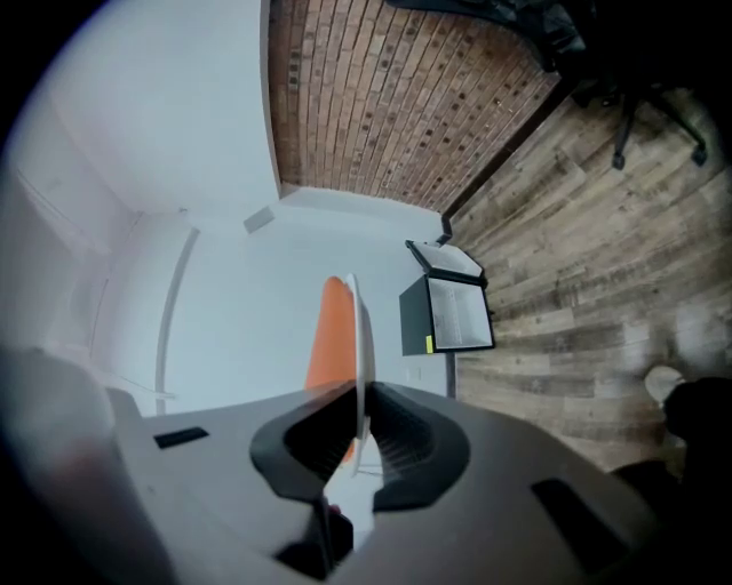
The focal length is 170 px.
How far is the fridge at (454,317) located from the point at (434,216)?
roughly 87.1cm
